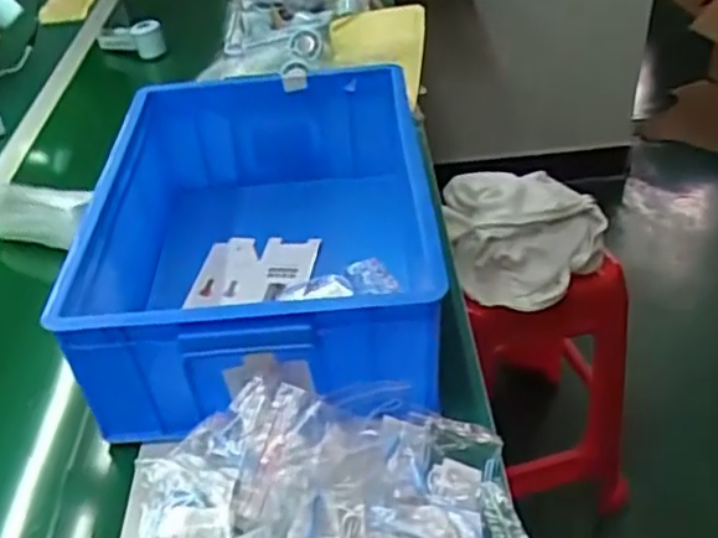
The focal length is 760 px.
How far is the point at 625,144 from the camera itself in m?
2.19

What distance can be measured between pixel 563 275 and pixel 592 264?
48 millimetres

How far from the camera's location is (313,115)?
1.00 metres

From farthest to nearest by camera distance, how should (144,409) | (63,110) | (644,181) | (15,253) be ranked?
1. (644,181)
2. (63,110)
3. (15,253)
4. (144,409)

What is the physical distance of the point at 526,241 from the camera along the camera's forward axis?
1122 millimetres

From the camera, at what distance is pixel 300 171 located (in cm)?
107.5

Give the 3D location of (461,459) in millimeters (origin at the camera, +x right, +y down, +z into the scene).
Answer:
(91, 168, 672)

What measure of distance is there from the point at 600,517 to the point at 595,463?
0.13 m

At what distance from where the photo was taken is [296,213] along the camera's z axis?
112.0 centimetres

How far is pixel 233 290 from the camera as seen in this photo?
2.903 feet

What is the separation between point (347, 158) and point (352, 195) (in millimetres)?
68

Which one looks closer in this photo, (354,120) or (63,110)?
(354,120)

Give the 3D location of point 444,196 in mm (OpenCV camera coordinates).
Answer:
(138, -117, 1225)

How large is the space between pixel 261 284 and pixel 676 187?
1.76 meters

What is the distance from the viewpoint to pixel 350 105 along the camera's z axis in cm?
99.9

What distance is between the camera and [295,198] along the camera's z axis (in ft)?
3.65

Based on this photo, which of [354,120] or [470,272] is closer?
[354,120]

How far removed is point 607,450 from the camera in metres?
1.40

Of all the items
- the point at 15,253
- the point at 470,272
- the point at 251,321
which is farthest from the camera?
the point at 470,272

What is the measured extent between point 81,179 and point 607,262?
1.05 metres

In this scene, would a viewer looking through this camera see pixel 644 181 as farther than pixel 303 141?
Yes

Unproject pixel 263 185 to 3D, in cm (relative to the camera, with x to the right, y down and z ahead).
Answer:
(-13.7, -12.0, 108.1)

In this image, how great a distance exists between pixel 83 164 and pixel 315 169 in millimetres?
685
